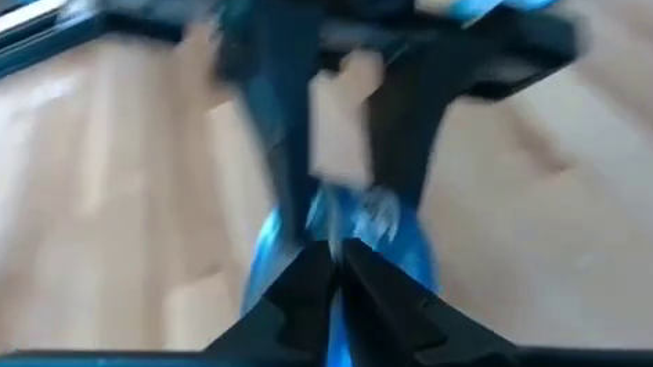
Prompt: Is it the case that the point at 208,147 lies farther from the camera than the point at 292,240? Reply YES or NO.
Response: YES

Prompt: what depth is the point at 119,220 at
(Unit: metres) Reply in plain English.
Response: 0.280 meters, roughly.

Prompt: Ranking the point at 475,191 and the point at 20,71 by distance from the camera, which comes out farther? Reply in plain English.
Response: The point at 20,71, by depth.

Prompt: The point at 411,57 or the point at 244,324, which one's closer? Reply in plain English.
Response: The point at 244,324, it seems.

